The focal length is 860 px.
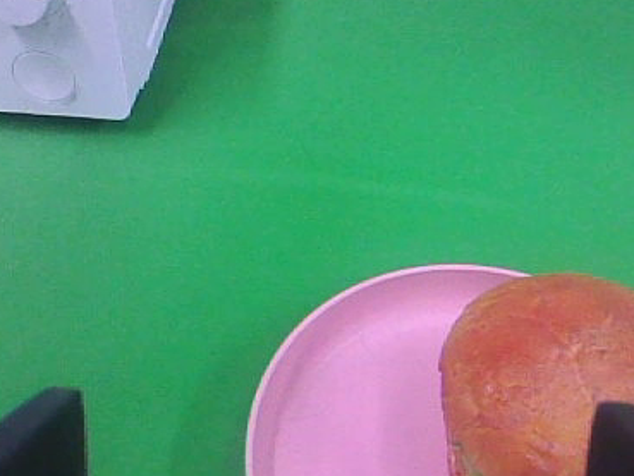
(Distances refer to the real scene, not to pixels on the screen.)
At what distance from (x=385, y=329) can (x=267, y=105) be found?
0.675ft

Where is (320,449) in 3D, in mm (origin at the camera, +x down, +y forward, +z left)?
(95, 385, -2)

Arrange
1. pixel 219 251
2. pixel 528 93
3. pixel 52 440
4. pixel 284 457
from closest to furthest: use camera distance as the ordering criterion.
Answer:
pixel 52 440
pixel 284 457
pixel 219 251
pixel 528 93

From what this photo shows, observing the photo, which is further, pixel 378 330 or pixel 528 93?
pixel 528 93

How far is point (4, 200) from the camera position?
1.636 feet

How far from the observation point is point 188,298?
1.487ft

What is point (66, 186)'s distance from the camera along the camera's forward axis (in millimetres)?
508

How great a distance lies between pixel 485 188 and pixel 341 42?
0.572 feet

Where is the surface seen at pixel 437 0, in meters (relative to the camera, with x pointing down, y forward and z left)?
(-0.186, 0.669, -0.094)

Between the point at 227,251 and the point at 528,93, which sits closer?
the point at 227,251

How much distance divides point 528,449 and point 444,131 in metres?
0.293

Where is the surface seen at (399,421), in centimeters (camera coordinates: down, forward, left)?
(8.5, 39.8, -3.8)

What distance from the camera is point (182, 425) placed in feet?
1.317

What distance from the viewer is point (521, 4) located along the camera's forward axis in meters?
0.672

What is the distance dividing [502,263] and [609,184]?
0.104 m

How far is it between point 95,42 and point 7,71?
0.195 ft

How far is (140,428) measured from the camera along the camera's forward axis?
0.400 m

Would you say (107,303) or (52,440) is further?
(107,303)

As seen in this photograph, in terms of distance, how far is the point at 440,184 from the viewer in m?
0.524

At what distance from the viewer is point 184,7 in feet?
2.125

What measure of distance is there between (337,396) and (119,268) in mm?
143

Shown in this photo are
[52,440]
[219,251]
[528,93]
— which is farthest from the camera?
[528,93]

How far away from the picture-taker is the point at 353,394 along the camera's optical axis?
1.331 feet
